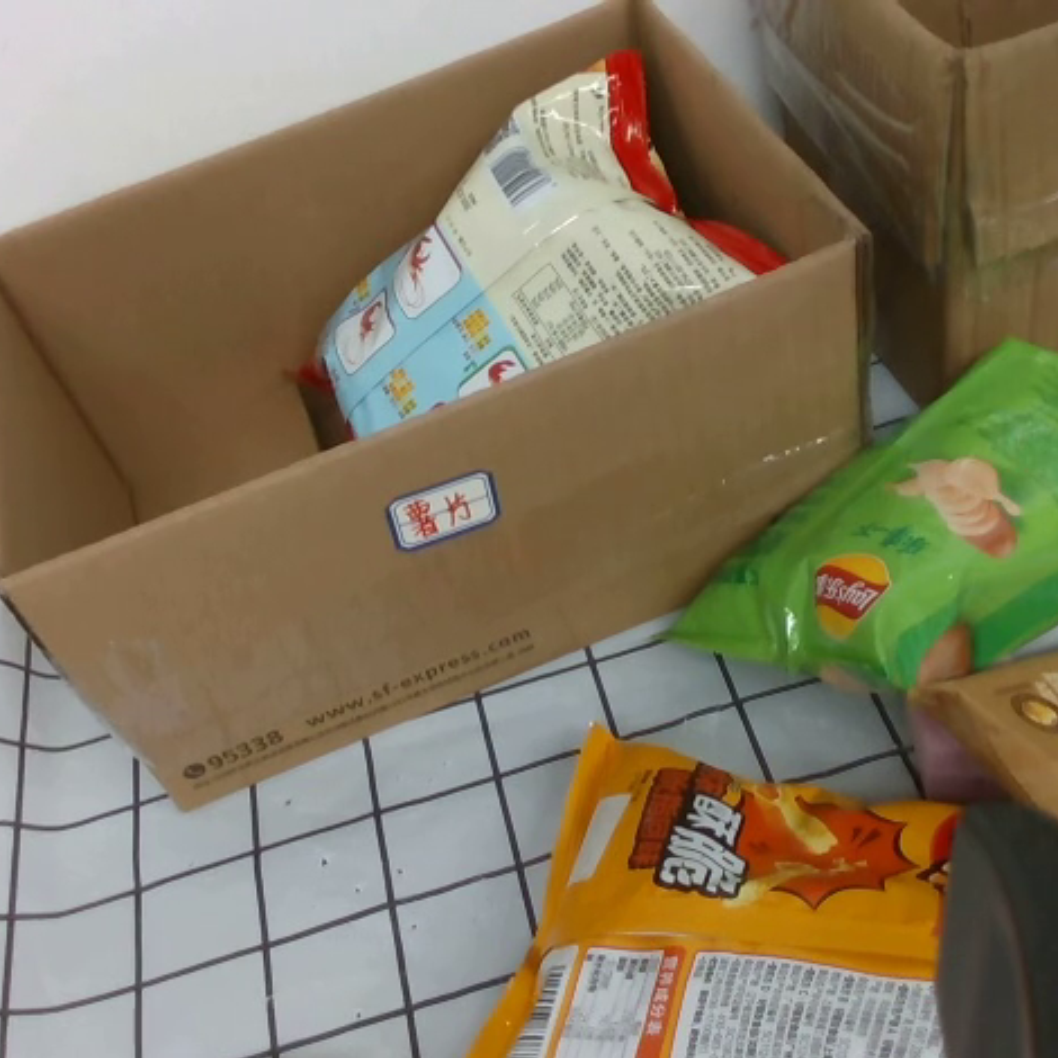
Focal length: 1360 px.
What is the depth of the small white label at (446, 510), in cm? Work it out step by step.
Real size ≈ 3.9 cm
Opposite edges: (392, 529), (497, 494)
Size in the image = √((497 - 392)² + (529 - 494)²) = 111 px
Distance = focal length · real size / size in the image = 1360 · 3.9 / 111 = 47.8 cm
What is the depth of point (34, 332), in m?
0.607
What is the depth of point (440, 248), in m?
0.577
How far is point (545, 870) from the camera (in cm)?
50.0
